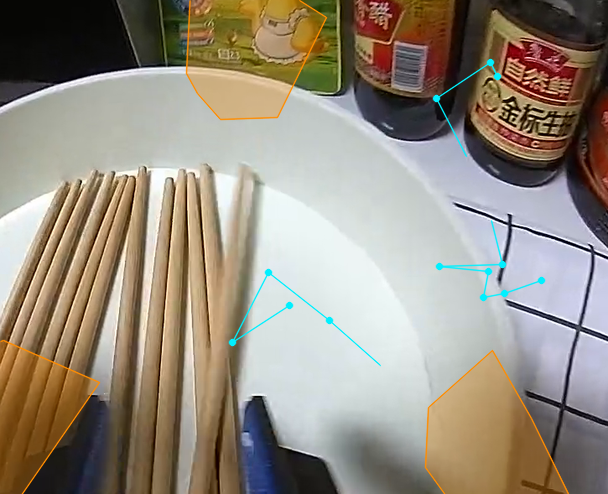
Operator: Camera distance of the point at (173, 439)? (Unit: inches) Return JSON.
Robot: {"estimate_in": 7.0}
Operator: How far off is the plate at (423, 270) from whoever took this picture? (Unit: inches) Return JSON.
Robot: {"estimate_in": 7.4}
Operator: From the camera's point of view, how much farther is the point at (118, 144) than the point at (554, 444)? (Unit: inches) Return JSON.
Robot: {"estimate_in": 1.8}
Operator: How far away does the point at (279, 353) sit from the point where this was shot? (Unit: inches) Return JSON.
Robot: {"estimate_in": 7.9}
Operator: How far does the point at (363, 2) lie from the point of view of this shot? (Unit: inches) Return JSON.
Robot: {"estimate_in": 9.8}
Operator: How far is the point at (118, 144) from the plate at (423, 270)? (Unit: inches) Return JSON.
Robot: {"estimate_in": 6.3}
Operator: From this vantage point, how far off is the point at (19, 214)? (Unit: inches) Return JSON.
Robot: {"estimate_in": 9.6}
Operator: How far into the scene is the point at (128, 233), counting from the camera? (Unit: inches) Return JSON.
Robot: {"estimate_in": 9.1}
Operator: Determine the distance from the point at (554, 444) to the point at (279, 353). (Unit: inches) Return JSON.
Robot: {"estimate_in": 5.2}
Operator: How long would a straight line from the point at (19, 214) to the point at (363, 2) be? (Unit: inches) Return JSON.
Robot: {"estimate_in": 8.5}
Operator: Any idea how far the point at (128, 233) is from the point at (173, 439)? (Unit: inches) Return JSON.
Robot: {"estimate_in": 4.0}
